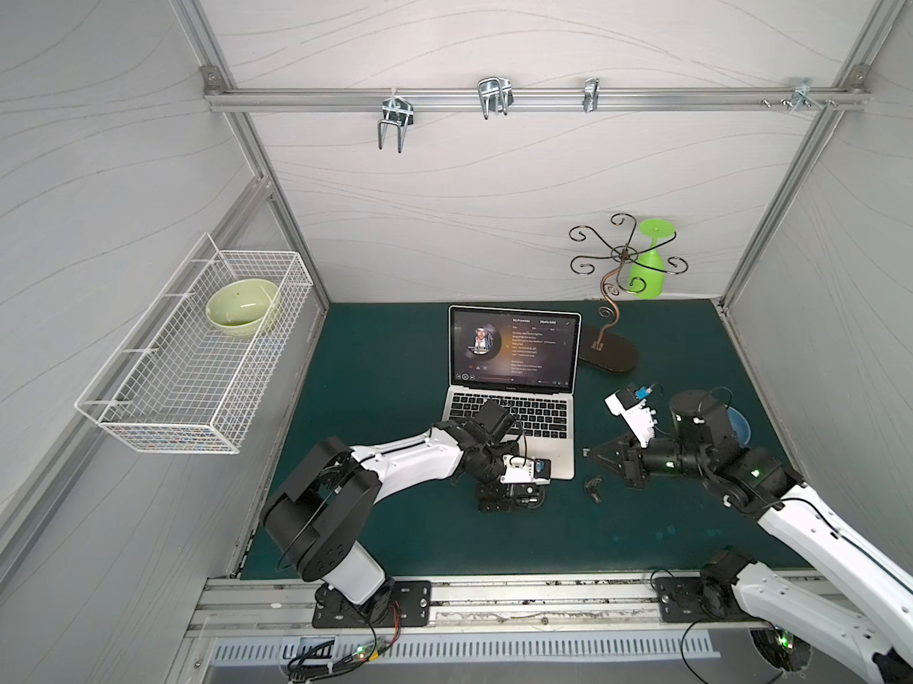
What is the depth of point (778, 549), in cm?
51.0
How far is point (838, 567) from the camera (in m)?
0.454
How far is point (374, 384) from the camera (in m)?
1.059
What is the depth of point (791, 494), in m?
0.505
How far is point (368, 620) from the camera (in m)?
0.668
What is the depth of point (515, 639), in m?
0.724
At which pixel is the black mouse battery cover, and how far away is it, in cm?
(591, 484), 89.5 cm
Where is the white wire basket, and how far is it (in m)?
(229, 317), 0.720 m
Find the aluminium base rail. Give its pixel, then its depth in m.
(614, 605), 0.766 m
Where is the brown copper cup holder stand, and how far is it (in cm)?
(619, 262), 88.4 cm
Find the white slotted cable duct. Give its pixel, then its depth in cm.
(536, 647), 71.7 cm
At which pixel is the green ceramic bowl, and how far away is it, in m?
(238, 307), 0.749 m
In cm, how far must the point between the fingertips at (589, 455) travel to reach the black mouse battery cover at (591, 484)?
21.5
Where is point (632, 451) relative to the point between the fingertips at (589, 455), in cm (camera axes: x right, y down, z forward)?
4.5, -3.1, -9.5
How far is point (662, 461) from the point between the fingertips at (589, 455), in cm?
13.1
